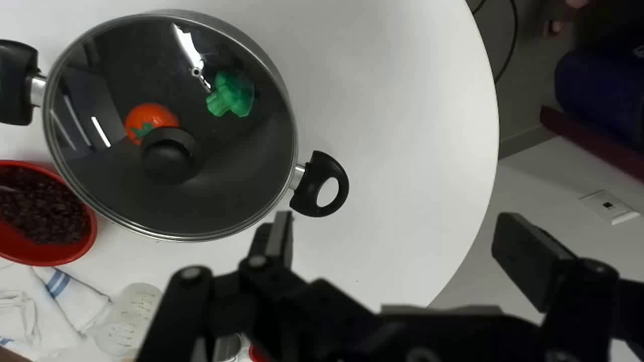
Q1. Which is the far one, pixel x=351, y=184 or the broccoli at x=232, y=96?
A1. pixel x=351, y=184

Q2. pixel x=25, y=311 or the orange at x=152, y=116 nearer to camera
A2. orange at x=152, y=116

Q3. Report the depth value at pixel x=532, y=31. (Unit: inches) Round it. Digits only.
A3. 47

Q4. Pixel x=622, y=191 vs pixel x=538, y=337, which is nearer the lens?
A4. pixel x=538, y=337

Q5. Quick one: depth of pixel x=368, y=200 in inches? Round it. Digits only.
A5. 22

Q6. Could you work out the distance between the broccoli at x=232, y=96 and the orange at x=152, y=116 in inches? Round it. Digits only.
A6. 4

